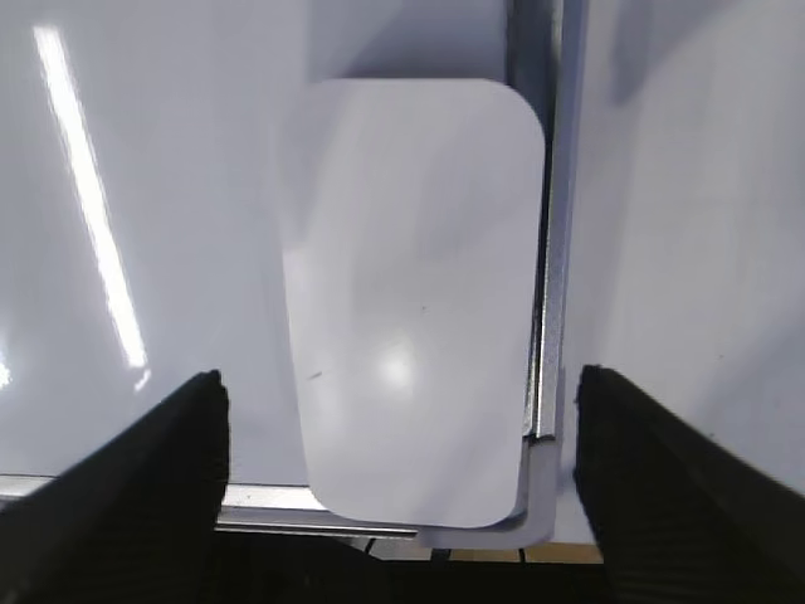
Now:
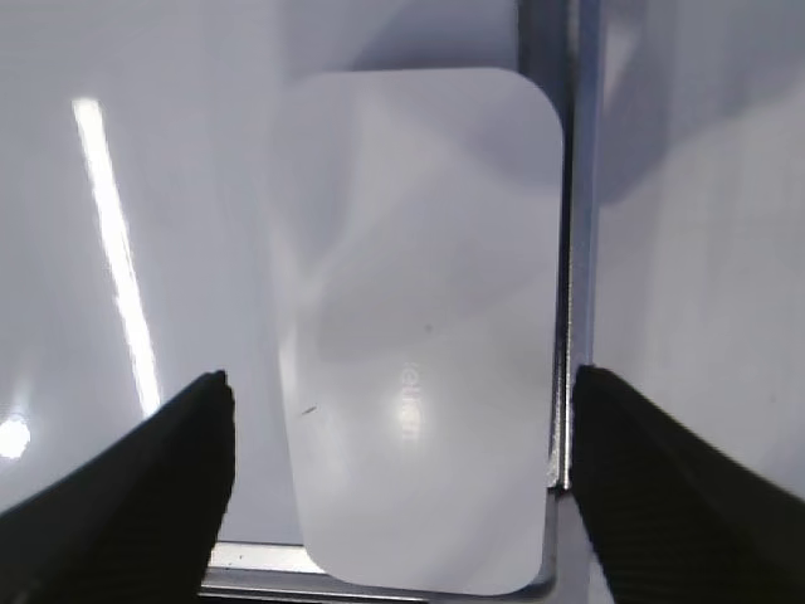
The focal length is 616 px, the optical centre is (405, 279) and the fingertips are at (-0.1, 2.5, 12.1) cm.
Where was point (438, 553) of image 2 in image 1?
[424, 492]
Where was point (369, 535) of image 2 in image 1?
[366, 479]
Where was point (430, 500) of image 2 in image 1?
[419, 448]
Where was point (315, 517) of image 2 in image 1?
[319, 464]
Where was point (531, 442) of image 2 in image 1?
[509, 399]
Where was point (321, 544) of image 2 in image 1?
[324, 486]
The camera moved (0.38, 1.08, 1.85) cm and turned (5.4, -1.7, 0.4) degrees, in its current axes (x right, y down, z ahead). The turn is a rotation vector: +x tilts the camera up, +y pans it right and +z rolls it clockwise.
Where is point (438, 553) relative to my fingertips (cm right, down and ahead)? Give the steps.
Match in image 1: (424, 492)
Lens distortion: small
Without the rotation = (424, 492) rotated by (-5.4, 1.7, -0.4) degrees = (445, 560)
Shift in x = 445 - 438 = 7 px, too small to triangulate
Depth ~ 15.9 cm
Right of the camera = (x - centre x) * depth / focal length = (438 - 405) * 15.9 / 616 = 0.9 cm
Down from the camera = (y - centre y) * depth / focal length = (553 - 279) * 15.9 / 616 = 7.1 cm
Offset = (right, down, depth) - fingertips = (0.9, 7.1, 15.9) - (-0.1, 2.5, 12.1) = (1.0, 4.6, 3.8) cm
Is that point where the fingertips would close? no
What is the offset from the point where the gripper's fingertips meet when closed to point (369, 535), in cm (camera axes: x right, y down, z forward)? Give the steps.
Match in image 1: (366, 479)
Lens distortion: small
Without the rotation = (366, 479) rotated by (-5.4, 1.7, -0.4) degrees = (385, 545)
Shift in x = 385 - 369 = 16 px
Pixels from centre = 385 - 405 = -20 px
Depth = (focal length * move right - pixels from centre * move ahead) / shift = (616 * 0.38 - (-20) * 1.85) / 16 = (234.08 - (-37)) / 16 = 271.08 / 16 = 16.9 cm
Right of the camera = (x - centre x) * depth / focal length = (369 - 405) * 16.9 / 616 = -1.0 cm
Down from the camera = (y - centre y) * depth / focal length = (535 - 279) * 16.9 / 616 = 7.0 cm
Offset = (right, down, depth) - fingertips = (-1.0, 7.0, 16.9) - (-0.1, 2.5, 12.1) = (-0.9, 4.5, 4.8) cm
Is that point where the fingertips would close? no
